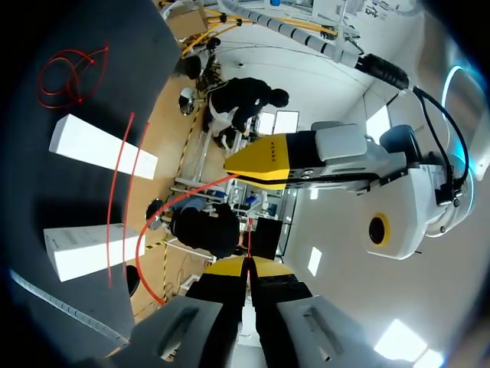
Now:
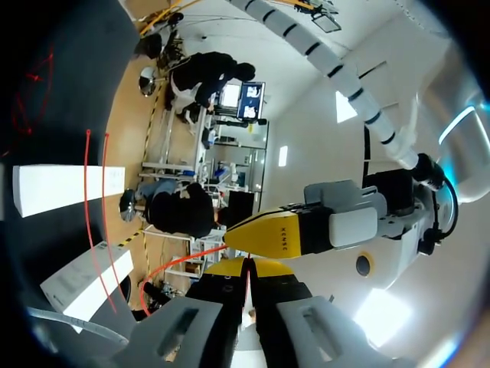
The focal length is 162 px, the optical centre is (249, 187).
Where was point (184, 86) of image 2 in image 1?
[221, 109]
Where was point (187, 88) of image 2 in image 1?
[225, 111]
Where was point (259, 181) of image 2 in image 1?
[290, 213]
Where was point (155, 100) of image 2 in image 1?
[193, 120]
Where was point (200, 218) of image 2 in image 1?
[224, 237]
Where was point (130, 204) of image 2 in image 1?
[157, 213]
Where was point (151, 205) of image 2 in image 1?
[177, 217]
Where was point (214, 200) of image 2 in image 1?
[242, 224]
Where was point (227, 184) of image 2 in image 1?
[257, 211]
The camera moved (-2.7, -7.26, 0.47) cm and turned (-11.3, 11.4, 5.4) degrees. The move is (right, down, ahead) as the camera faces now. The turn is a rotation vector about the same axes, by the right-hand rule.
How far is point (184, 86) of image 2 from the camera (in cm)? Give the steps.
In image 1: (221, 109)
Lens distortion: too large to triangulate
Estimated depth ≈ 126.5 cm
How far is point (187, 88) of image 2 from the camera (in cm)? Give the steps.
In image 1: (225, 111)
Lens distortion: too large to triangulate
Estimated depth ≈ 131.7 cm
